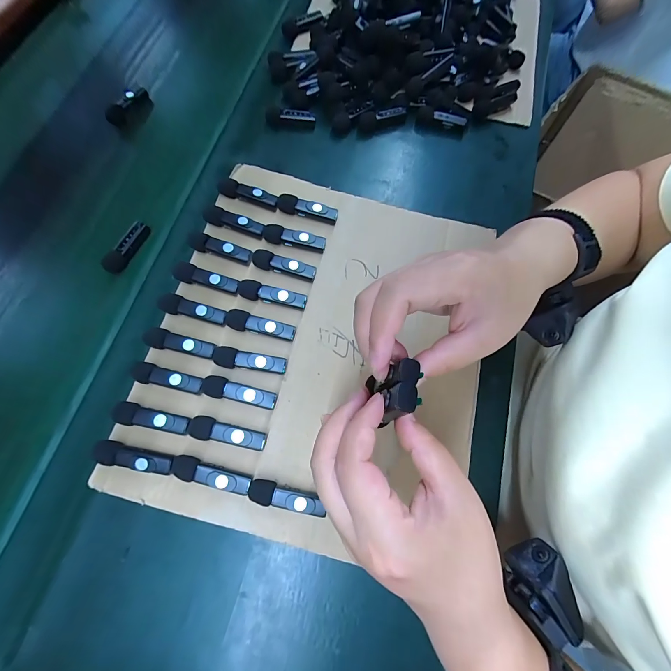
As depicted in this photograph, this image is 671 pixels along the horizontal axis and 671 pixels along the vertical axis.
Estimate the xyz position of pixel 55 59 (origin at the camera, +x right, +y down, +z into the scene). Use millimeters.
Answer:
(-437, -431, 500)

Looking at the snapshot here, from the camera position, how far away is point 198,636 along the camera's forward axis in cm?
25.7

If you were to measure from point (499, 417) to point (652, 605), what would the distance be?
0.567 ft

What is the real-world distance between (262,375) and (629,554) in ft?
0.88

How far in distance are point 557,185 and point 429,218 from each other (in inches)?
18.40

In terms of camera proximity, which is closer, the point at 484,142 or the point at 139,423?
the point at 139,423

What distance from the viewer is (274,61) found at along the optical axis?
1.406 ft

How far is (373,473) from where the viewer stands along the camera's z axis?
15.1cm

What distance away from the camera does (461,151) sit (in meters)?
0.42

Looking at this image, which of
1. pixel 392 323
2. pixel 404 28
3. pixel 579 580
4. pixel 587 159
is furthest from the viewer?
pixel 587 159

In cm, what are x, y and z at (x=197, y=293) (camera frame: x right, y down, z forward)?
(-13.7, -4.2, 32.0)

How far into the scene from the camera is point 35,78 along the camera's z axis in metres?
0.50

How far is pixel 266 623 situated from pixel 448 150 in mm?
547

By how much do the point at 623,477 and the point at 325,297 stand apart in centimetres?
25.4

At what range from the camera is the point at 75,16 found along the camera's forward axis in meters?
0.50

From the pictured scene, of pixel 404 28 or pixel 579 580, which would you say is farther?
pixel 404 28

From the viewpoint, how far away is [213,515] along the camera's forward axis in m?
0.26

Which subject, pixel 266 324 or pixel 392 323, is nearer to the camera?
pixel 392 323

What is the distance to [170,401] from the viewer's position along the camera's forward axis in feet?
0.93

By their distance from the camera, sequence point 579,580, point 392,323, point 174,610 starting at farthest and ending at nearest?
1. point 174,610
2. point 579,580
3. point 392,323

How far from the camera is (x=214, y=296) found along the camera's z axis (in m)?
0.32

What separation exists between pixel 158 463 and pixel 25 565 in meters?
0.14

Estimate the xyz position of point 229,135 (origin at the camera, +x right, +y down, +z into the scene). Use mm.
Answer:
(-138, -259, 415)
